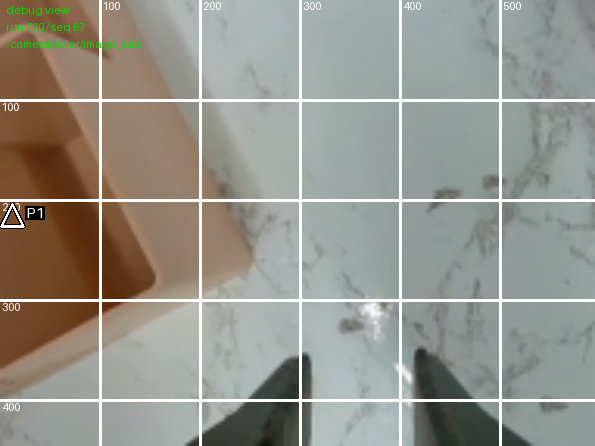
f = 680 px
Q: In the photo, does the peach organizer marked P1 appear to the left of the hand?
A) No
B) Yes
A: B
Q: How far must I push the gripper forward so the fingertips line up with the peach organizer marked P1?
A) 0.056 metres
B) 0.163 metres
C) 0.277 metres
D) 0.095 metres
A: D
